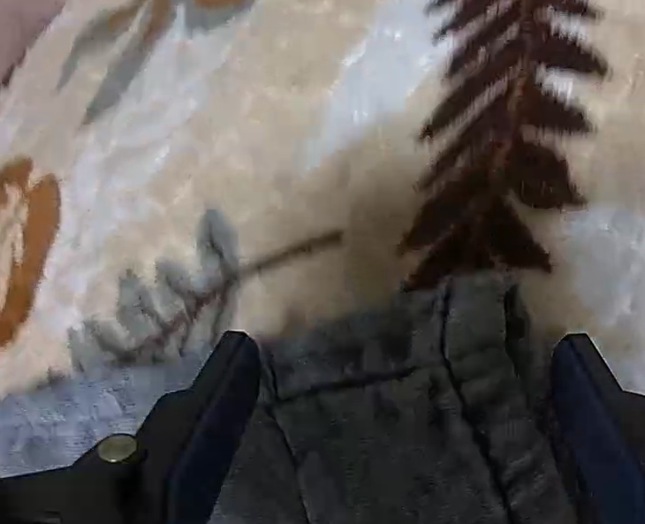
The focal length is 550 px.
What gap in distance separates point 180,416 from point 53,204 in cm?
18.4

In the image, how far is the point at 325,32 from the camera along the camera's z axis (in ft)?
0.582

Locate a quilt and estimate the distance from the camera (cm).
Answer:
[361, 118], 16.0 cm

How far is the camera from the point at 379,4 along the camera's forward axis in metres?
0.169

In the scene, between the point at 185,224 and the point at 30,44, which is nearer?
the point at 185,224

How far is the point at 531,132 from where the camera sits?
0.434ft

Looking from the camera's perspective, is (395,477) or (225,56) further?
(225,56)

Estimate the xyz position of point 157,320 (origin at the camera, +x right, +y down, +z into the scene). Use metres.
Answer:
(-0.055, 0.020, 0.174)

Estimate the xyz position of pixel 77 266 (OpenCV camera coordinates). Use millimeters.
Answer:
(-102, 4, 209)

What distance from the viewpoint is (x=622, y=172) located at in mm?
118

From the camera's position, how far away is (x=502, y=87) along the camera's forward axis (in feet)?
0.458

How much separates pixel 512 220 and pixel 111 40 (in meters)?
0.232

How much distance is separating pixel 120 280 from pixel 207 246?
43mm

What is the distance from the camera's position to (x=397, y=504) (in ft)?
0.393

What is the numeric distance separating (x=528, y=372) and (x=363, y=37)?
117mm

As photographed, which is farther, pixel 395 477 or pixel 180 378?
pixel 180 378

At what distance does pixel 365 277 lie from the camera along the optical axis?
145 mm

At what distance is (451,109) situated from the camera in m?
0.146
